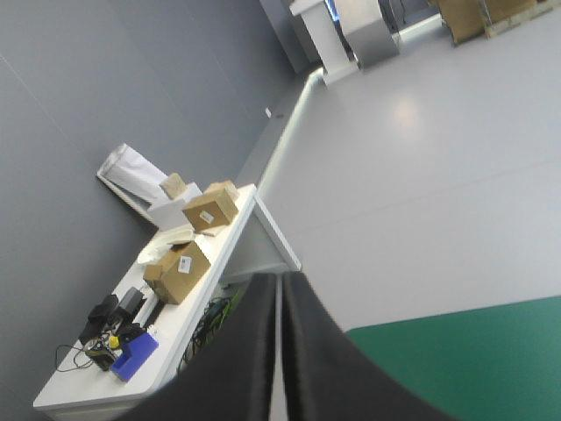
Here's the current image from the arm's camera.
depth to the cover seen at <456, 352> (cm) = 70.2
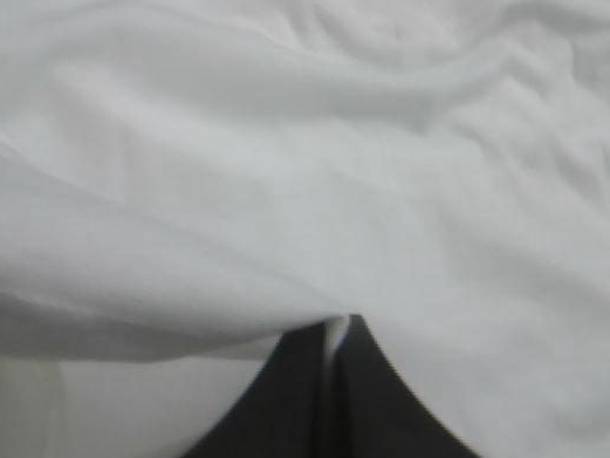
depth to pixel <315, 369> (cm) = 9.5
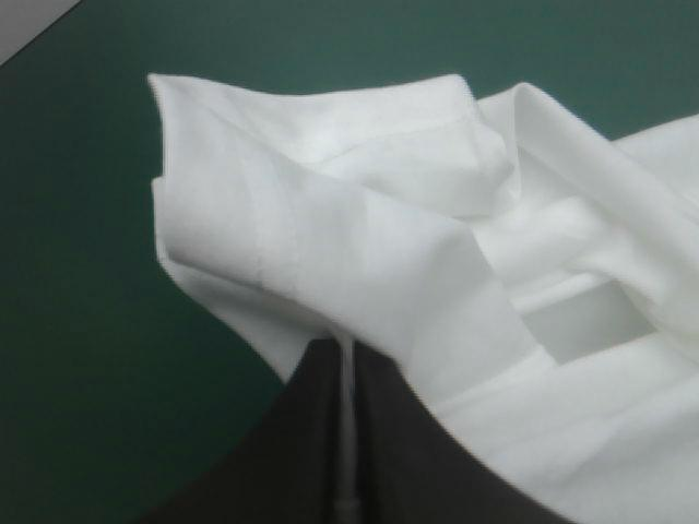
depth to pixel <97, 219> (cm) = 30.7
